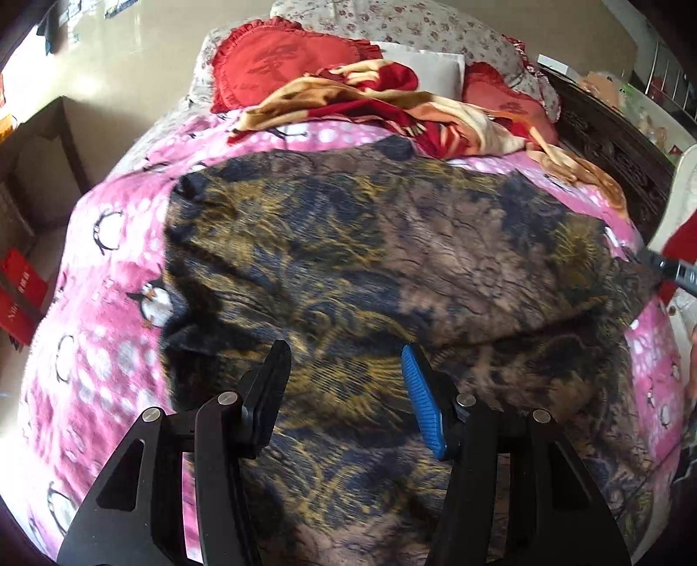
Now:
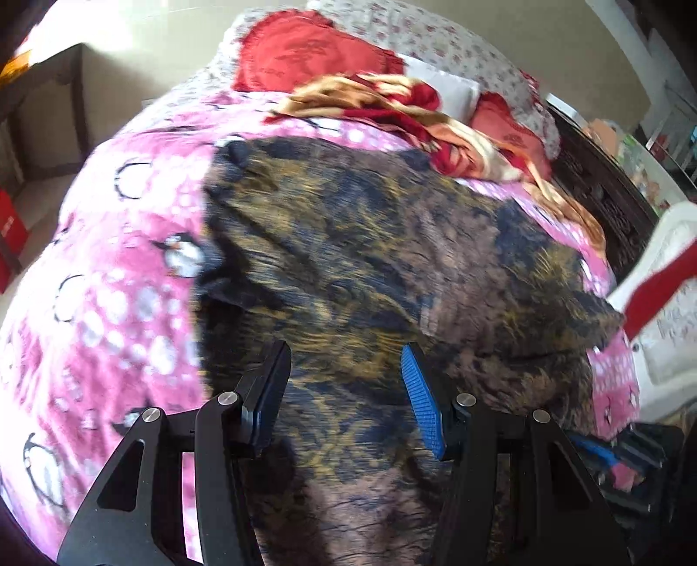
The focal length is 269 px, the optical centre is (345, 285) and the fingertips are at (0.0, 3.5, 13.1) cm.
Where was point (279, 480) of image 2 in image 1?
[266, 528]
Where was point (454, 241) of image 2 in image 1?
[450, 235]
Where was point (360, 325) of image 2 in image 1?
[343, 354]
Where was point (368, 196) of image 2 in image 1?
[336, 204]
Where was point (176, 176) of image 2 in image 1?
[145, 220]
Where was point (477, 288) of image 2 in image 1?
[486, 284]
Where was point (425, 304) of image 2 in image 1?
[424, 315]
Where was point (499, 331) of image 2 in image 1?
[517, 331]
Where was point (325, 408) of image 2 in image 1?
[306, 455]
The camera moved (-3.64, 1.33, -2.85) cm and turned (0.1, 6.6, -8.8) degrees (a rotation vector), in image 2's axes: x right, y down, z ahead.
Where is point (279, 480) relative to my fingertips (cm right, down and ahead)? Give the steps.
Same point in image 1: (266, 528)
Lens distortion: too large to triangulate
Estimated depth ≈ 11.8 cm
Right of the camera ≈ -3.7 cm
Down from the camera ≈ 10.9 cm
From the fingertips = (right, down, depth) - fingertips = (-3.7, 10.9, 11.8) - (0.0, 3.5, 13.1) = (-3.7, 7.4, -1.3) cm
Between the fingers? no
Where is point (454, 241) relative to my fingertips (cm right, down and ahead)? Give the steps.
Same point in image 1: (450, 235)
Lens distortion: small
Without the rotation = (450, 235) rotated by (-0.1, -6.6, 8.8) degrees = (422, 251)
Parallax in x = 422 - 454 = -32 px
Pixels from centre = 422 - 345 = 77 px
Depth = (focal length × move right - pixels from centre × move ahead) / parallax = (269 × (-3.64) - 77 × (-2.85)) / (-32) = (-979.16 - (-219.45)) / (-32) = -759.71 / (-32) = 23.7 cm
Right of the camera ≈ 10.3 cm
Down from the camera ≈ -4.2 cm
From the fingertips = (right, down, depth) - fingertips = (10.3, -4.2, 23.7) - (0.0, 3.5, 13.1) = (10.3, -7.7, 10.6) cm
Between the fingers? no
